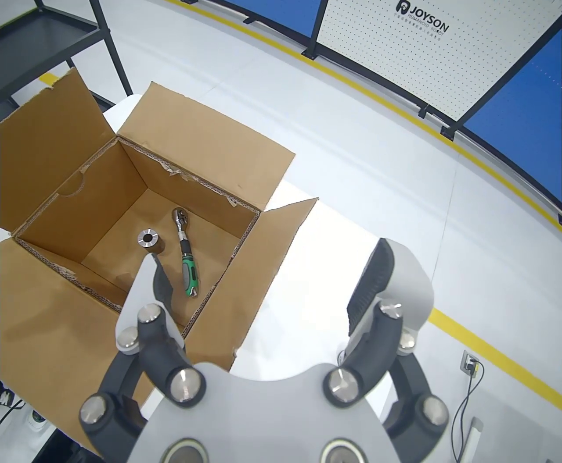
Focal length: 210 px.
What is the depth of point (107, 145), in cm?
35.4
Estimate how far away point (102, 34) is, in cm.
55.3
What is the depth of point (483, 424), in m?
0.992
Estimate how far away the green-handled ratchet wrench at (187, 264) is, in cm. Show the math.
Actual size ~ 18.8 cm
Endpoints: (179, 209), (193, 296)
Size in pixels = sqrt((193 - 179)**2 + (296 - 209)**2) = 88 px
Distance from the camera = focal length * actual size / size in pixels = 210 * 18.8 / 88 = 44.9 cm
